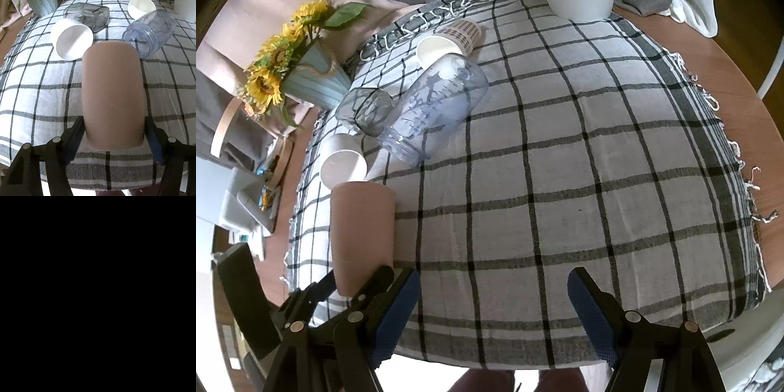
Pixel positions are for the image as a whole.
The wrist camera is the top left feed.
Seen from the camera, of the tan cup at (113, 93) and the paper cup at (142, 7) the further one is the paper cup.
Width-wise, the tan cup at (113, 93) comes in at six centimetres.
The range from the camera to the white cup at (72, 39) is sixteen centimetres.
